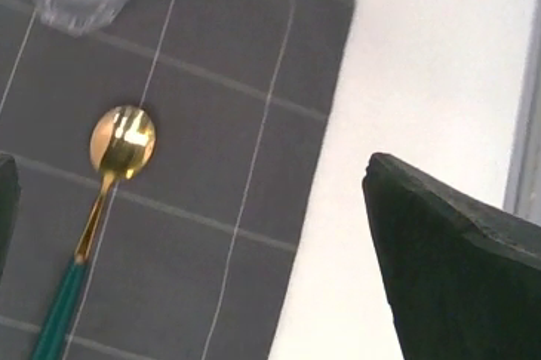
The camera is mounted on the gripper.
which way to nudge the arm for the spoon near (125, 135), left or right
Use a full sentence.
Relative to my fingers, the spoon near (125, 135) is on my left.
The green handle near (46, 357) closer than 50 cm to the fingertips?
yes
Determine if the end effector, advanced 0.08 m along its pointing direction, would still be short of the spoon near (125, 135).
yes
